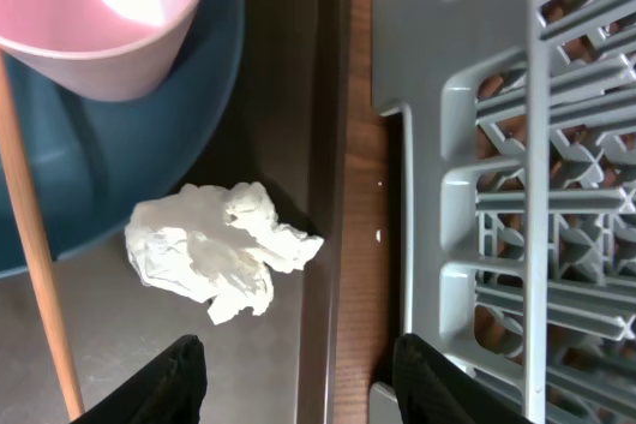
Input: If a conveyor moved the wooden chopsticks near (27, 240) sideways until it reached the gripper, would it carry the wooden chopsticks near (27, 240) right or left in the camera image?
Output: right
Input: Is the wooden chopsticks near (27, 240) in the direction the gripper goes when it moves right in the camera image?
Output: no
